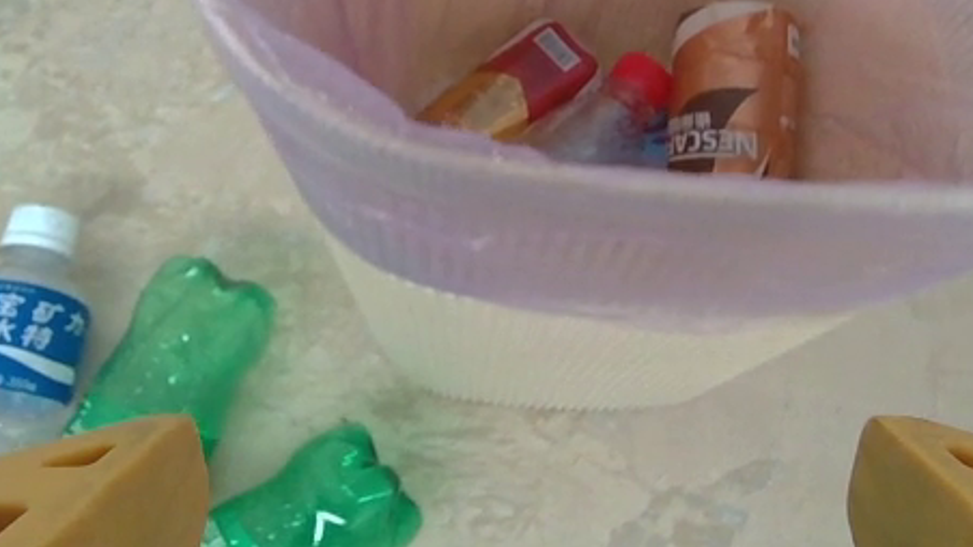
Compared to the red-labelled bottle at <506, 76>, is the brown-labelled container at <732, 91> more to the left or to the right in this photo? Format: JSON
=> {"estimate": "right"}
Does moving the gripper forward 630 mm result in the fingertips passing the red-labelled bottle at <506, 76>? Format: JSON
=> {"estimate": true}
